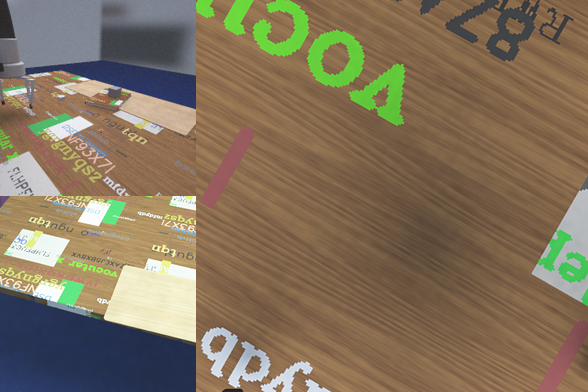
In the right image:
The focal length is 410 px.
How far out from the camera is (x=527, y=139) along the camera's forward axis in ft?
0.457

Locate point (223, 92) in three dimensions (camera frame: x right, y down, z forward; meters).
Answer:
(-0.058, -0.036, 0.142)

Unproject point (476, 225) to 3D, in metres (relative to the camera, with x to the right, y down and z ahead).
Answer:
(0.029, 0.010, 0.139)

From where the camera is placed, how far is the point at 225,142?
5.60 inches

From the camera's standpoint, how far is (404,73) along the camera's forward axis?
0.141m

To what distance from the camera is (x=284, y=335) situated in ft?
0.462

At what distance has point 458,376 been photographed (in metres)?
0.139

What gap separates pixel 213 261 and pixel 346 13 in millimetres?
97

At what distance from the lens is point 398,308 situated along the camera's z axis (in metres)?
0.140

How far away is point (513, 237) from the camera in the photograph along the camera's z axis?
13.9 cm

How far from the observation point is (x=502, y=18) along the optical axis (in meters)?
0.140

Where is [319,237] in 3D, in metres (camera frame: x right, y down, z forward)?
(-0.025, 0.014, 0.141)

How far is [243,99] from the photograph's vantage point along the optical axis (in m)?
0.142

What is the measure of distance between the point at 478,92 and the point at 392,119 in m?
0.031
